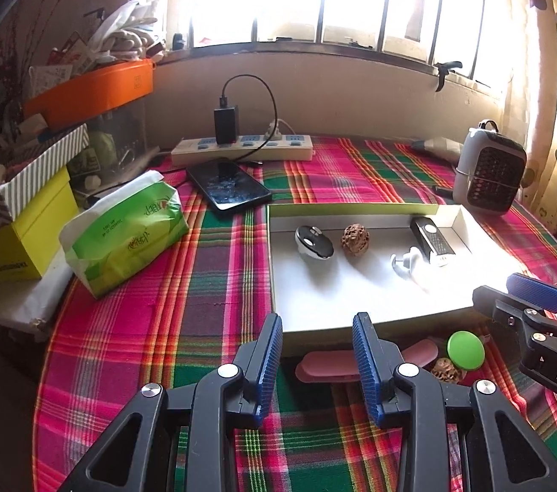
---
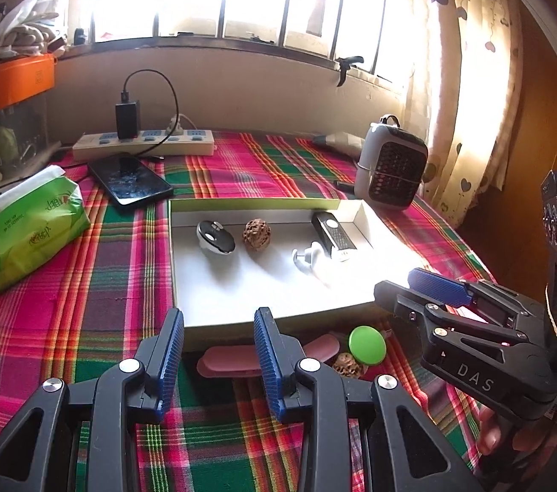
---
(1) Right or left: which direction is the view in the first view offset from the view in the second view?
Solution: left
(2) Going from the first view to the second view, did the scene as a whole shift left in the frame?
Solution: yes
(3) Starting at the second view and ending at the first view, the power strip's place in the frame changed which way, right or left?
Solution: right
